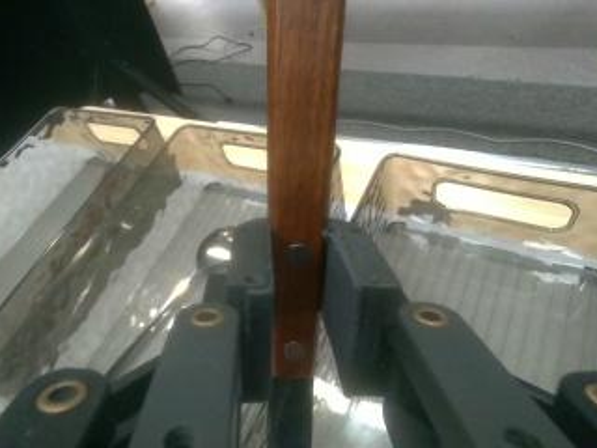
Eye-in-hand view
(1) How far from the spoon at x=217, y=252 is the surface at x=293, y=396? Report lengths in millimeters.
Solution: 269 millimeters.
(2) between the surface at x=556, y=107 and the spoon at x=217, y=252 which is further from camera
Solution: The surface at x=556, y=107.
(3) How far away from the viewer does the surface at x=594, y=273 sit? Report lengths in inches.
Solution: 11.6 inches.
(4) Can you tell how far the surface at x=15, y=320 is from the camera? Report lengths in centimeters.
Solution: 27.8 centimeters.
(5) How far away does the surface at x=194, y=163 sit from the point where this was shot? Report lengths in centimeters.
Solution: 40.0 centimeters.
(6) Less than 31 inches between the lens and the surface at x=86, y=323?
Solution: Yes.
